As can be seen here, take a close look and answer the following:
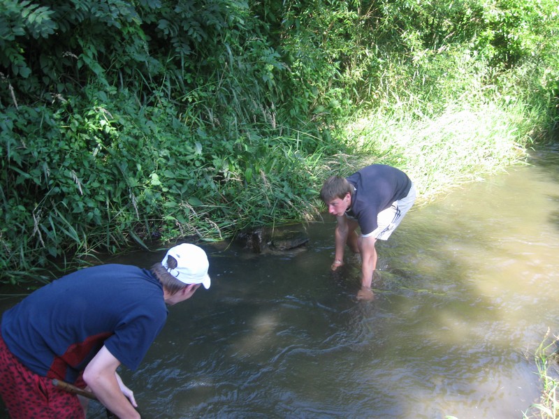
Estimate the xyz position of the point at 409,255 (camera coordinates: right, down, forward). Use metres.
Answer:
(1.35, 0.47, 4.89)

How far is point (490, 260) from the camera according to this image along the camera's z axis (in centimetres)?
475

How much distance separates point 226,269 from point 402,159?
3483 mm

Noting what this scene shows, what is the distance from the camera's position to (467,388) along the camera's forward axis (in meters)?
3.06

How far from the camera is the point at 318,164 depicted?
6305 mm

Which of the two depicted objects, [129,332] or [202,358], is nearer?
[129,332]

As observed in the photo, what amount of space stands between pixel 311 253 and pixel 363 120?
4060mm

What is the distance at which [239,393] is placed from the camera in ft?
9.95

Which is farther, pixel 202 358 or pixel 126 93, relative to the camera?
pixel 126 93

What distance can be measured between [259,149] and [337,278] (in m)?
2.05

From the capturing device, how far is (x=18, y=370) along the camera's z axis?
1.96m

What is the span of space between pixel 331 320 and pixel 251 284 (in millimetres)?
877

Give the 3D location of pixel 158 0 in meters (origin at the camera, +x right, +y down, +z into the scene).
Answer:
(-1.28, -2.21, 5.00)

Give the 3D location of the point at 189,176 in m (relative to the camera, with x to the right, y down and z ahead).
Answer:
(-1.01, -0.37, 5.31)

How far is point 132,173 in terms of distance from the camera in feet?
16.3

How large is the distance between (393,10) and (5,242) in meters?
7.02

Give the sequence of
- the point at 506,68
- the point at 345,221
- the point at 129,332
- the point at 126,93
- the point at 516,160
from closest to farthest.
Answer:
the point at 129,332 → the point at 345,221 → the point at 126,93 → the point at 516,160 → the point at 506,68

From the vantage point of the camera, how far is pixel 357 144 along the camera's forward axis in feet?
23.9

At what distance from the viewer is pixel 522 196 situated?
6648 mm

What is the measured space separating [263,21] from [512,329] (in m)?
5.52

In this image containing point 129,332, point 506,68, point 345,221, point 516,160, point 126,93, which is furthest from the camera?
point 506,68

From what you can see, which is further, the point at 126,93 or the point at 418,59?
the point at 418,59

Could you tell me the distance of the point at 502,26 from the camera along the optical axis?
31.6 ft
